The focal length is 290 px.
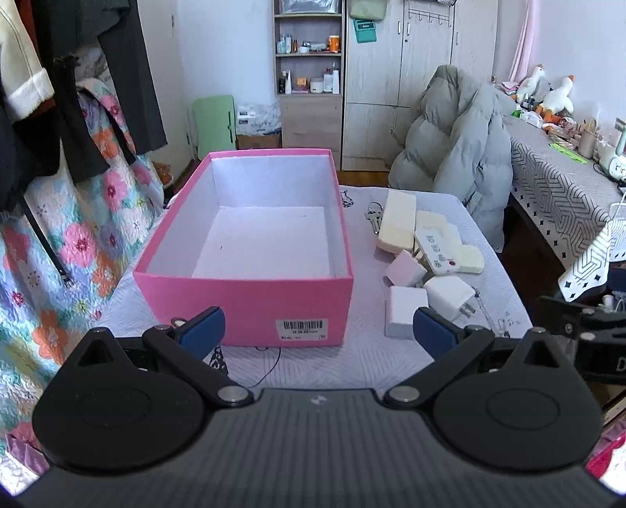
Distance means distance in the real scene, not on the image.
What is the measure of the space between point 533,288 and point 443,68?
908mm

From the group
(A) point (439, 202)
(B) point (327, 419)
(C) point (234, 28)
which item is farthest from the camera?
(C) point (234, 28)

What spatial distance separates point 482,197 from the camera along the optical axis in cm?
89.0

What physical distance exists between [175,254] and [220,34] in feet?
7.532

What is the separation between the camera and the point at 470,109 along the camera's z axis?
76.4 centimetres

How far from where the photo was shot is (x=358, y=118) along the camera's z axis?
6.488 feet

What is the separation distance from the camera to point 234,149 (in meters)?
2.448

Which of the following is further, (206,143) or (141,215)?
(206,143)

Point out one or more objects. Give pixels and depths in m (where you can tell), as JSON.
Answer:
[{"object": "pink charger", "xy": [403, 270], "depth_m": 0.360}, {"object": "white plug adapter", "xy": [450, 293], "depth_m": 0.326}, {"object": "white remote", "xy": [438, 254], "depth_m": 0.365}, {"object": "empty pink box", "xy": [250, 301], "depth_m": 0.249}, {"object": "floral quilt", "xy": [59, 254]}, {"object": "white cube charger", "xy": [405, 311], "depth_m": 0.312}]

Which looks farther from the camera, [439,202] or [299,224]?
[439,202]

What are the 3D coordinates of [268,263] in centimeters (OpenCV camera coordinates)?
(-6.3, 2.9, 41.2)

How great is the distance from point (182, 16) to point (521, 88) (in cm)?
254.6

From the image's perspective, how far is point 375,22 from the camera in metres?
1.489

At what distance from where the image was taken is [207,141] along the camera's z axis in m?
2.414

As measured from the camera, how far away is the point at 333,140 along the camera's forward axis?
2.112 metres

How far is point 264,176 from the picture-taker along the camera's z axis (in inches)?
18.91

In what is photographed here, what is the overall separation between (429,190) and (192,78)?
2.145 meters

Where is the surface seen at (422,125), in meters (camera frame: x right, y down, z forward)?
(0.434, -0.467, 1.040)
